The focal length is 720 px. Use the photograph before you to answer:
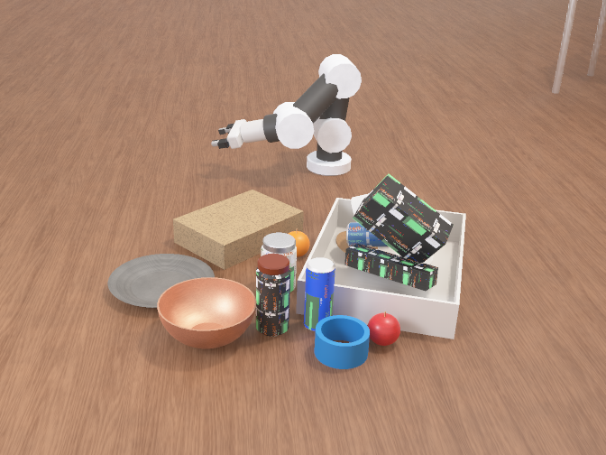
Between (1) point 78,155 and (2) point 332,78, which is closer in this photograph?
(2) point 332,78

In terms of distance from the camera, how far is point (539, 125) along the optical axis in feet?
8.19

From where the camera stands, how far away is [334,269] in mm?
1294

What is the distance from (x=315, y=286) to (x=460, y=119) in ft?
4.69

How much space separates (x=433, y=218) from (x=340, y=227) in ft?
1.14

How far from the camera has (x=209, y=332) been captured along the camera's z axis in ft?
3.98

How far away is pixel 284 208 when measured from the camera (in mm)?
1684

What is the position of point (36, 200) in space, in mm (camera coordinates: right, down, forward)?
(-680, -68, 1814)

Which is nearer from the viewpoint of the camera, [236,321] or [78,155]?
[236,321]

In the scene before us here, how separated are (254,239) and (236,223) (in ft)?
0.20

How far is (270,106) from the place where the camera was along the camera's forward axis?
8.554 feet

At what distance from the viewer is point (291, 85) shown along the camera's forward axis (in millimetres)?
2866

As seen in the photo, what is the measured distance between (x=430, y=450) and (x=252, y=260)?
0.64 m

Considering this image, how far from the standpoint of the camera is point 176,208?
5.905 feet

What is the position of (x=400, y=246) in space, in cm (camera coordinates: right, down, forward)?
(19.7, 3.9, 145.7)

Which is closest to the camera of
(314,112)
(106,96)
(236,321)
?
(236,321)

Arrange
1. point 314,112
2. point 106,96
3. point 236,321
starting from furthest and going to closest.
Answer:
point 106,96
point 314,112
point 236,321

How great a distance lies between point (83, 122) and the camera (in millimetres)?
2379

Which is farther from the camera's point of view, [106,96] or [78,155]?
[106,96]

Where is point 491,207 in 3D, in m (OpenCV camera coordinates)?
(0.485, -0.052, 1.875)

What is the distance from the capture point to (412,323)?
1.34 metres

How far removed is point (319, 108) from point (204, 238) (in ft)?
1.81

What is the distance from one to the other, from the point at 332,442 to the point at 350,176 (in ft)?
3.48
